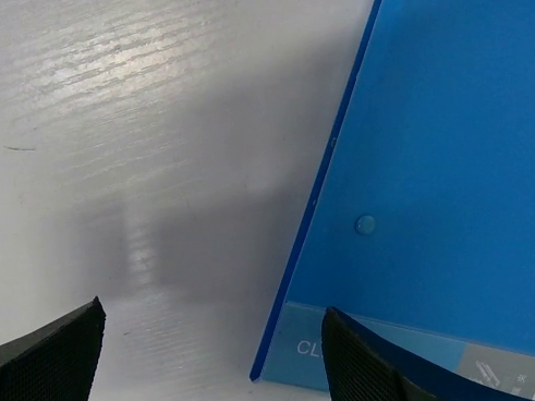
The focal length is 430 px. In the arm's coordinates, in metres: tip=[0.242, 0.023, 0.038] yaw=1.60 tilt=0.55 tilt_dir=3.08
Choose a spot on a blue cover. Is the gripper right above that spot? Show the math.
Blue cover: at (454, 129)
Where the gripper would land: (209, 277)
Offset right in the image ≈ 0.093 m
Offset up in the image ≈ 0.061 m
Image right, in the arm's axes = (cos(yaw), sin(yaw)) = (cos(1.60), sin(1.60)) = (-0.029, 1.000)
Image up, in the arm's axes = (-sin(yaw), cos(yaw)) = (-1.000, -0.029)
Move = offset right × image right + offset up × image up = 0.093 × (-0.029, 1.000) + 0.061 × (-1.000, -0.029) = (-0.064, 0.091) m
Target = tip + move = (0.242, 0.023) + (-0.064, 0.091) = (0.178, 0.114) m
Distance to move = √((-0.064)² + 0.091²) = 0.111 m
Lined up (within 0.02 m)? 0.111 ≥ 0.02, so no
